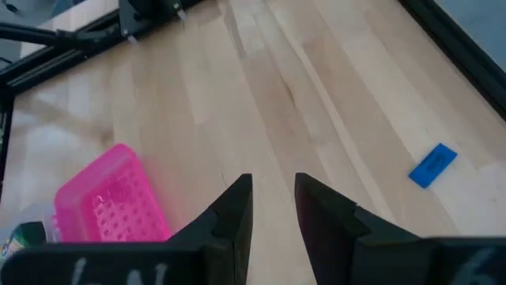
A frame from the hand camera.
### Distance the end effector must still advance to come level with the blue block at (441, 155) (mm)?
151 millimetres

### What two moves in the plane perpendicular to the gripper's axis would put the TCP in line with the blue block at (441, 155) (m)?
0.192 metres to the right / 0.052 metres down

